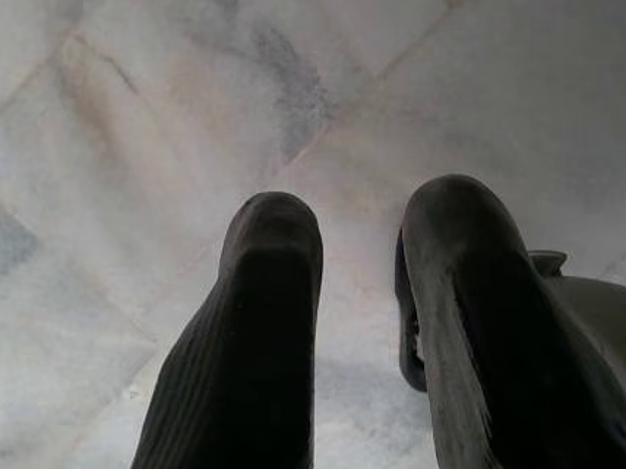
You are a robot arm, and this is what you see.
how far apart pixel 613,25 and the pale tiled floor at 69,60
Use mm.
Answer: 587 mm
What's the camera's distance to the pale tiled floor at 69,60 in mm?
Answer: 662 mm
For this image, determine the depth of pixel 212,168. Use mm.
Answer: 666 mm
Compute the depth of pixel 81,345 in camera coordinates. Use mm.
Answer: 705 mm
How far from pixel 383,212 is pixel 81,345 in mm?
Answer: 373 mm
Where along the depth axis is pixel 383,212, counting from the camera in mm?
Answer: 661 mm
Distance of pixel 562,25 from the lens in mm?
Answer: 625 mm
